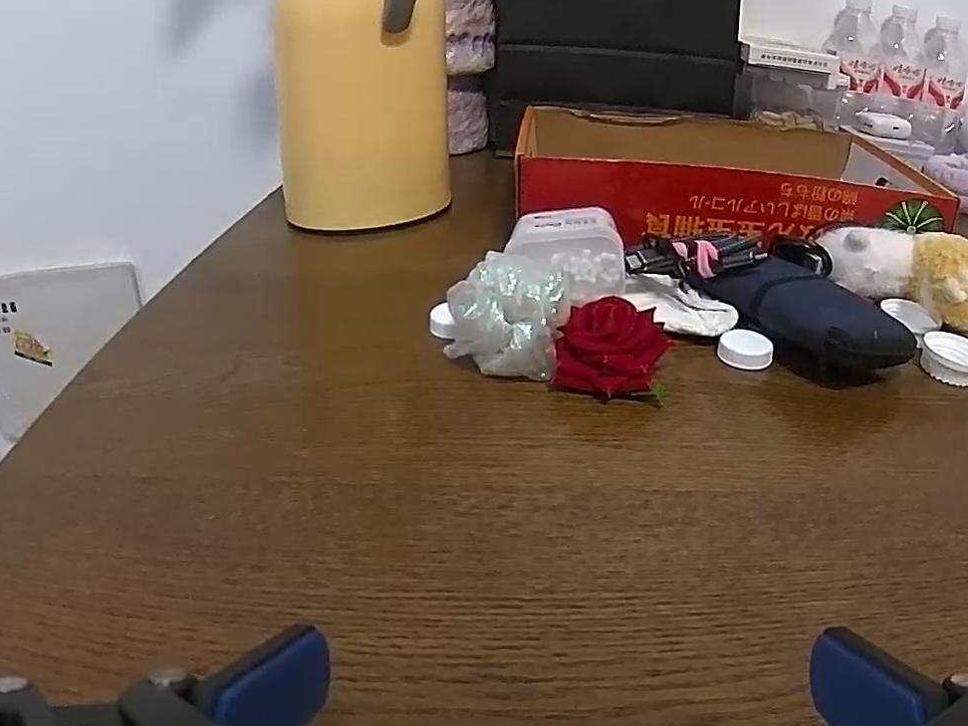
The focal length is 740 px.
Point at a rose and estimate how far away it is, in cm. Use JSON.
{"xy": [611, 344], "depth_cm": 33.8}
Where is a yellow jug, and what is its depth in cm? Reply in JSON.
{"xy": [363, 87], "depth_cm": 47.0}
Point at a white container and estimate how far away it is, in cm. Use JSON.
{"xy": [579, 240], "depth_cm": 38.6}
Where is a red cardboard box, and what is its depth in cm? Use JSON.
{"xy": [667, 177], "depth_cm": 46.7}
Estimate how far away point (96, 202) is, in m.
0.862
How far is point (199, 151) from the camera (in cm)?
83.3
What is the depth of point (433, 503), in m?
0.282
